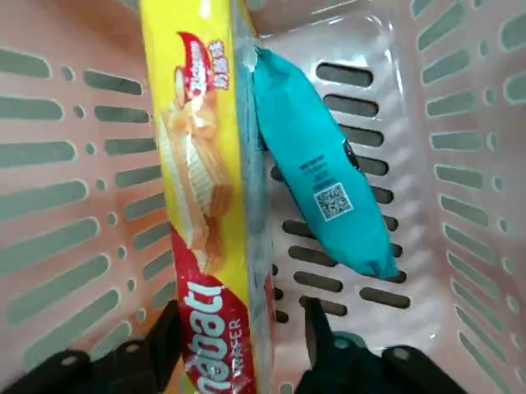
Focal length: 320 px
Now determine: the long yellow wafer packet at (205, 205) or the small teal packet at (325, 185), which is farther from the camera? The small teal packet is farther.
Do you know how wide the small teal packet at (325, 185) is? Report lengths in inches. Close to 1.4 in.
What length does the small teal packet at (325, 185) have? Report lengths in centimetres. About 12.4 cm.
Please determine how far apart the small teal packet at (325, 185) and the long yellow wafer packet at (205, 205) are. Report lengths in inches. It's about 2.6 in.
